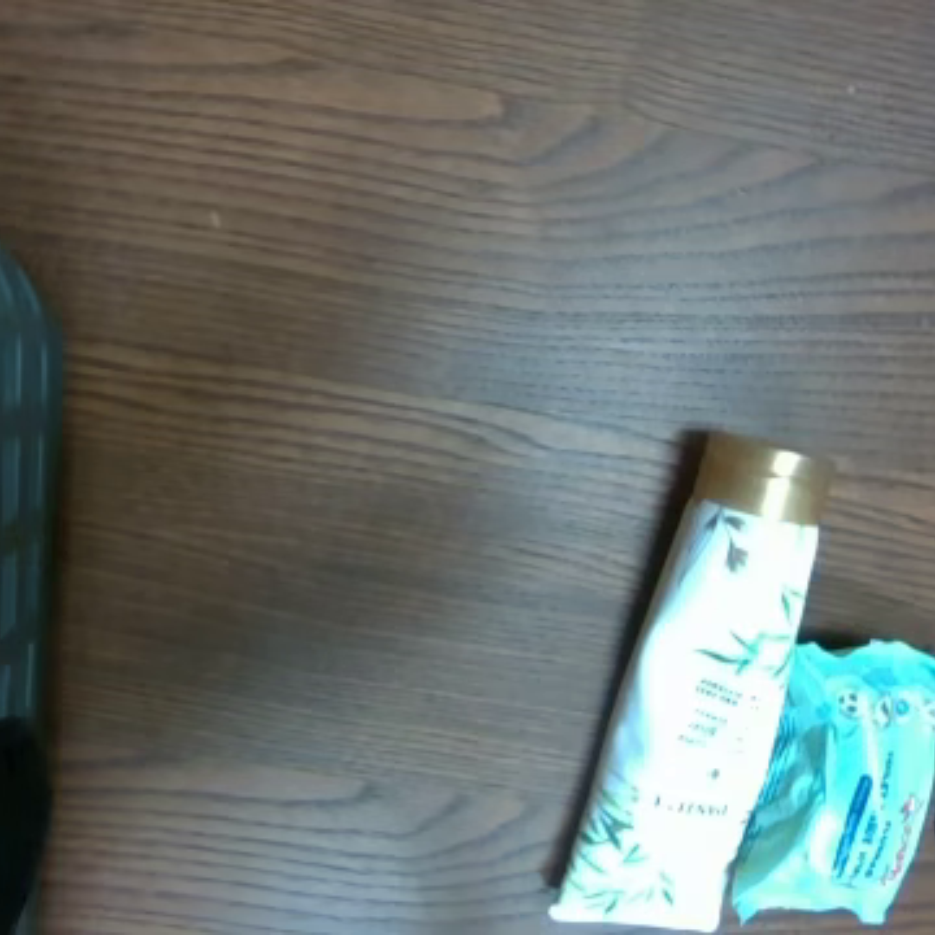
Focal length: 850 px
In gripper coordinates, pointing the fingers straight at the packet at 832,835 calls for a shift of 5.4 inches to the right and 7.9 inches down.
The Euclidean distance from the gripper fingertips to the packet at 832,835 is 11.6 inches.
